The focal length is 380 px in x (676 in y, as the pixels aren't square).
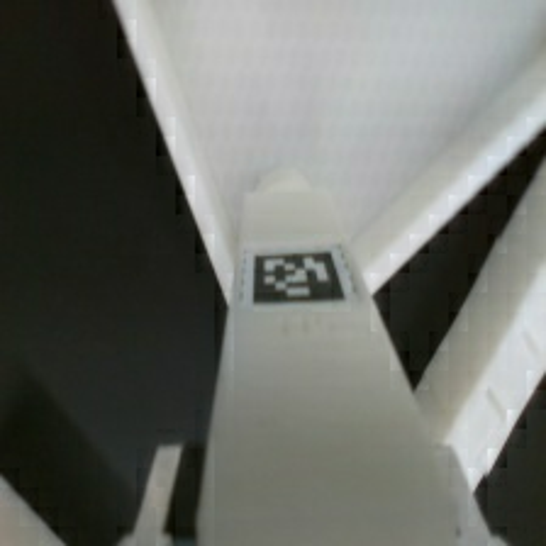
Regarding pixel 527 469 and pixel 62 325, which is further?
pixel 527 469

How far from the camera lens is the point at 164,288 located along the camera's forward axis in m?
0.178

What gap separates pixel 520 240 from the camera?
0.560ft

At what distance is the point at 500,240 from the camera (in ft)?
0.594

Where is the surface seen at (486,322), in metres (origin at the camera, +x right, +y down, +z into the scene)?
(0.091, 0.013, 0.169)

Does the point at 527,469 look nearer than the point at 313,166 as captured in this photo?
No

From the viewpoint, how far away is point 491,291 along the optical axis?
17.4 cm

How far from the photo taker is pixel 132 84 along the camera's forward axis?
6.44 inches

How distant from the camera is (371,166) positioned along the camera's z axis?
0.568 feet

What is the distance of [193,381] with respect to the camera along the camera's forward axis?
18.5cm

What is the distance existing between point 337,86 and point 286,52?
24mm

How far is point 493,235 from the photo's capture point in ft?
0.593

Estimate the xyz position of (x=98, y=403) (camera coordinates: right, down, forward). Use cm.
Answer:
(-8.5, 3.6, 18.5)

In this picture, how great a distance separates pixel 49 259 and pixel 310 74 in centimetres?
12.5

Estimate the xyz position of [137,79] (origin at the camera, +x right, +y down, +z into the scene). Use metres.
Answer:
(-0.059, -0.045, 0.163)

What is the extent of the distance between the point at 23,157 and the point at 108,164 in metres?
0.036

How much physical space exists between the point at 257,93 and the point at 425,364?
4.29 inches

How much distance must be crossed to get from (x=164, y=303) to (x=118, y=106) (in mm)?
52

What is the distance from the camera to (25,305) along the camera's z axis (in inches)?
6.93

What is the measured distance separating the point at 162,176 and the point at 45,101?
51 millimetres
